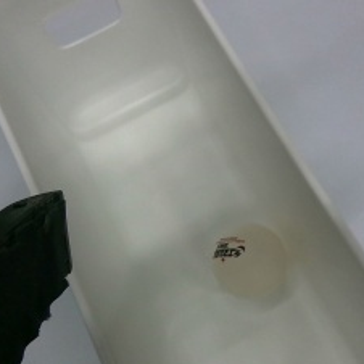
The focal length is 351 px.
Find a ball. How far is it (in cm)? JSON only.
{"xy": [248, 260], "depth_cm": 20.9}
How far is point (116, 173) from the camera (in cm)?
22.8
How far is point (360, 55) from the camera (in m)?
0.237
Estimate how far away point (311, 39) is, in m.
0.243
